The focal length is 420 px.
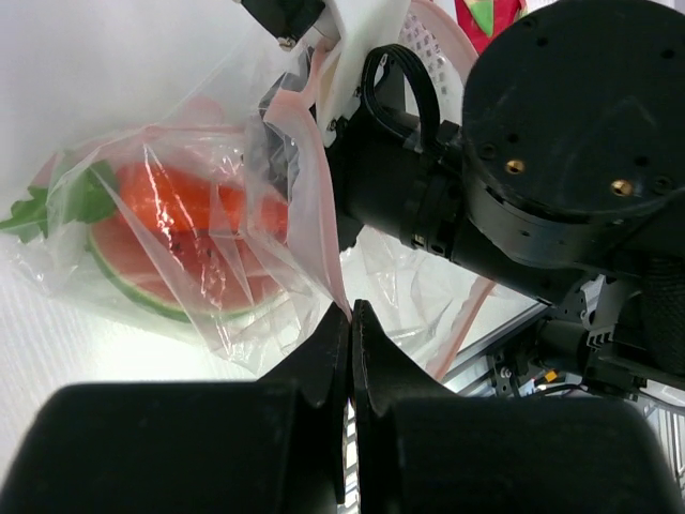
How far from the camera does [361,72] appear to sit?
159 mm

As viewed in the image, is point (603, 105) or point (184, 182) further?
point (184, 182)

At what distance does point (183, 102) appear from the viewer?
29.2 centimetres

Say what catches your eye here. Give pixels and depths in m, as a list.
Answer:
- red-orange melon slice [177, 241]: 0.276 m

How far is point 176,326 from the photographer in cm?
30.1

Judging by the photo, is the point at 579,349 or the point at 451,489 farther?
the point at 579,349

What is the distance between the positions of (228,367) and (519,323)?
36.2 cm

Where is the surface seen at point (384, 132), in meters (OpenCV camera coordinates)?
(0.016, -0.053, 0.178)

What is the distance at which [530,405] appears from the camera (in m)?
0.03

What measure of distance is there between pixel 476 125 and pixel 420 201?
70 mm

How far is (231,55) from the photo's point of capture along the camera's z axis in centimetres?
31.0

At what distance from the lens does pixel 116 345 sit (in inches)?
11.20

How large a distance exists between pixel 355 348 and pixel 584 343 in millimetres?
468

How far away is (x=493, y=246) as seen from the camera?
6.60 inches

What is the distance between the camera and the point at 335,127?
0.557 feet

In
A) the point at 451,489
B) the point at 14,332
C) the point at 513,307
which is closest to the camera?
the point at 451,489

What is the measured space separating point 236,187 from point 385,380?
0.23 metres

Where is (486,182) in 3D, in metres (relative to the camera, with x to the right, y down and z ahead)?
(0.035, -0.019, 0.106)
